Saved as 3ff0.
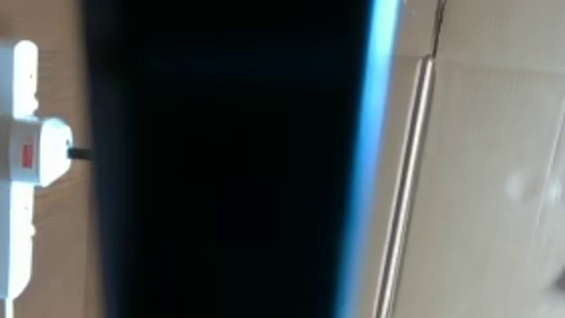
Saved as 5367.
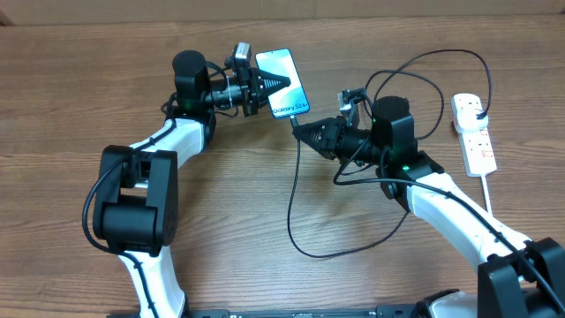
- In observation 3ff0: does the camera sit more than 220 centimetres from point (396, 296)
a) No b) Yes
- a
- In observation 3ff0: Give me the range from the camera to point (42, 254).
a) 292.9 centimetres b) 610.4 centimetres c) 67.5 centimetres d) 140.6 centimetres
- c
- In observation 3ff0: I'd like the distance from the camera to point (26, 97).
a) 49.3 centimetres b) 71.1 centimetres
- a
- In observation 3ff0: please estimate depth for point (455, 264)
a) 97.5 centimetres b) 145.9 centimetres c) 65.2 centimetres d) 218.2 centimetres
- a
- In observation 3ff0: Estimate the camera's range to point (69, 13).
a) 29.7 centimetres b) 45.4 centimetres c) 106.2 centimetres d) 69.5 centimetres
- d
